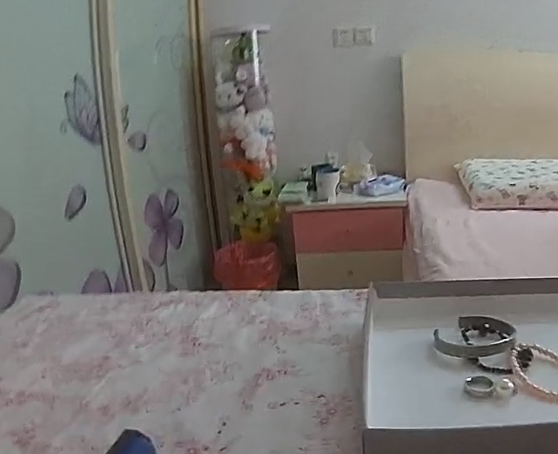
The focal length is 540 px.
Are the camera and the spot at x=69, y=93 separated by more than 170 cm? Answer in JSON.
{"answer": false}
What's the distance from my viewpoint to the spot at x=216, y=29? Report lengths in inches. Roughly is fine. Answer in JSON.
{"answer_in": 83}
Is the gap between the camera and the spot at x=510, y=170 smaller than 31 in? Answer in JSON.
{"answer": false}
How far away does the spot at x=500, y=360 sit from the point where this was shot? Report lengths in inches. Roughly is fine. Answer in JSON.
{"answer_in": 14}
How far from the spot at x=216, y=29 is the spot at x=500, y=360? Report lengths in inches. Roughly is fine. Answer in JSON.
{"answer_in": 80}
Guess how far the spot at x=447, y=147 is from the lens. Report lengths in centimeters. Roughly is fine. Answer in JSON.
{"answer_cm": 217}
